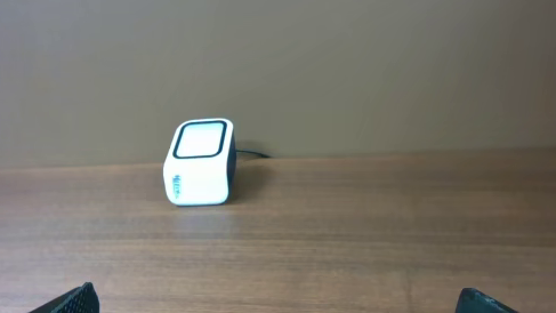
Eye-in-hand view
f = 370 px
(1) Hey, which is nearer the camera, the surface at (x=158, y=7) or the surface at (x=381, y=240)?
Solution: the surface at (x=381, y=240)
(2) From where this photo was taken, how far away is the surface at (x=324, y=192)?
Solution: 20.6 inches
(3) what is distance of the surface at (x=352, y=42) to the camera
Solution: 21.9 inches
(4) Depth to the surface at (x=258, y=29), please.
Solution: 22.2 inches
(5) what depth is the surface at (x=306, y=192) at
Solution: 20.8 inches
